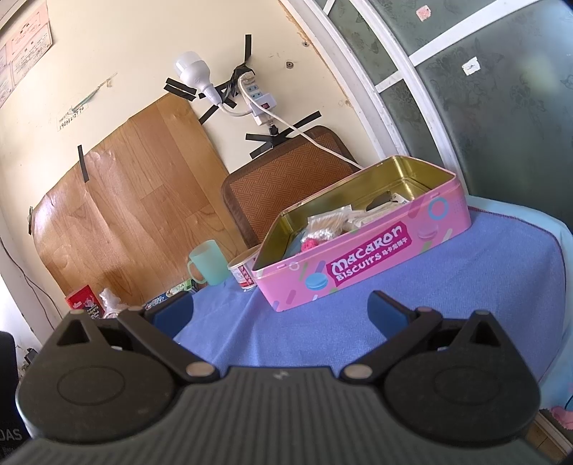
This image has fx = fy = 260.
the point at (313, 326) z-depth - 0.294 m.
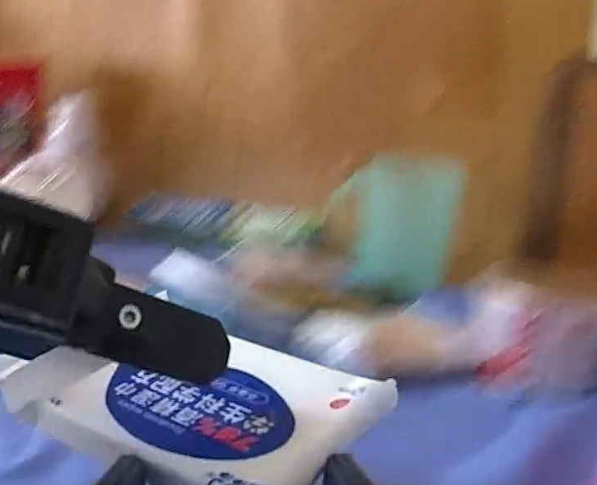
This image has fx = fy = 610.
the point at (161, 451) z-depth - 0.130 m.
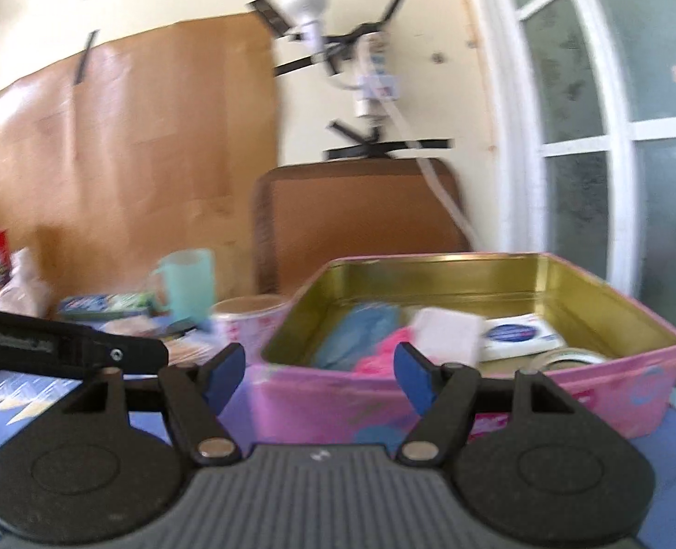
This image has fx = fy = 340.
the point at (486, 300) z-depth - 0.450 m.
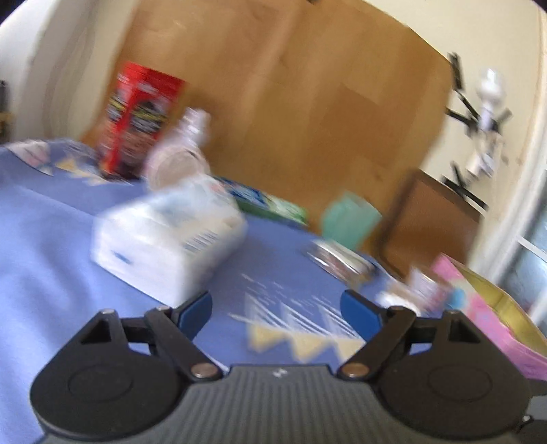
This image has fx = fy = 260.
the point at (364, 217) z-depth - 0.467 m.
